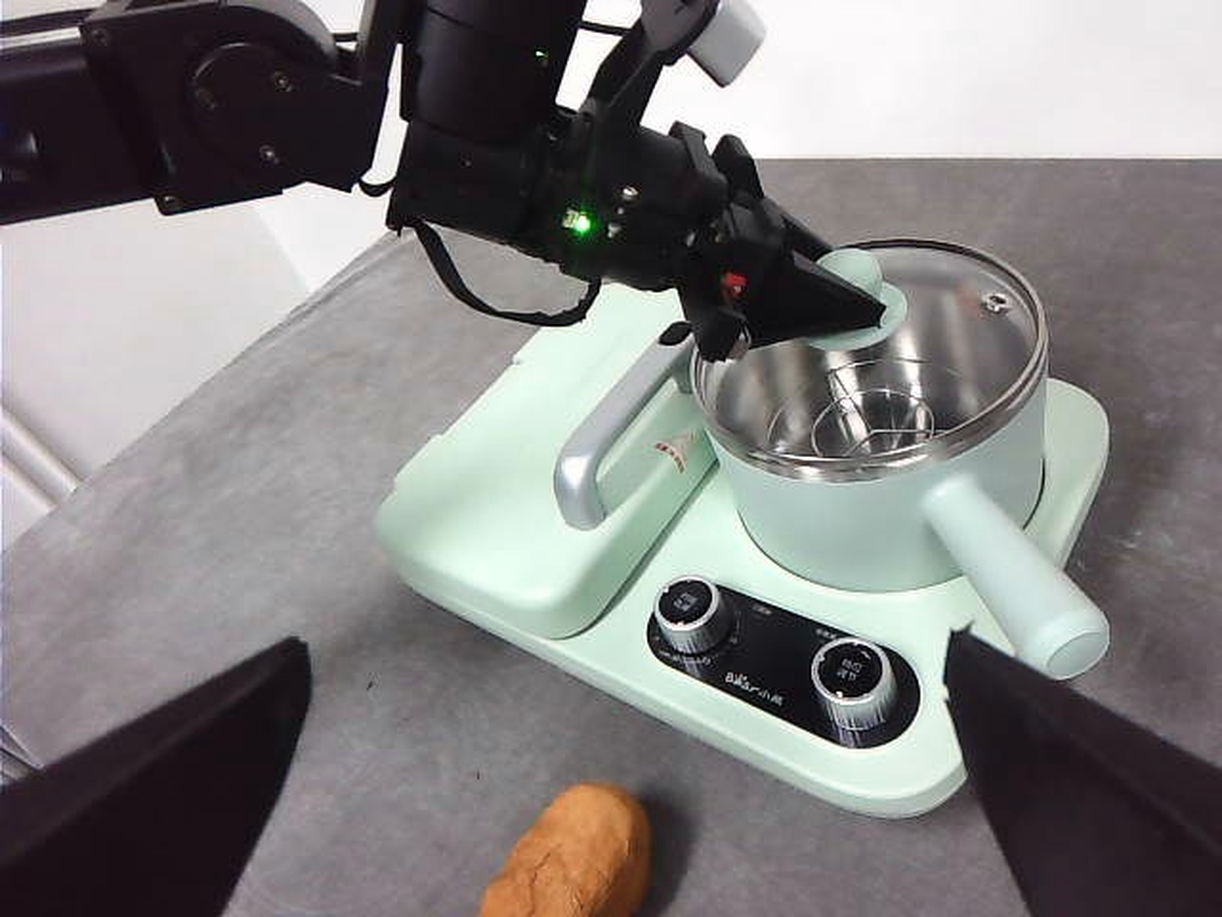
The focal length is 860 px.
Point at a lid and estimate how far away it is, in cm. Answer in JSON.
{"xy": [804, 409], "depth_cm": 42.0}
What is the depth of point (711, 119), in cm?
87.2
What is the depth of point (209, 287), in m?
1.49
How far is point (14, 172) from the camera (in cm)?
26.7
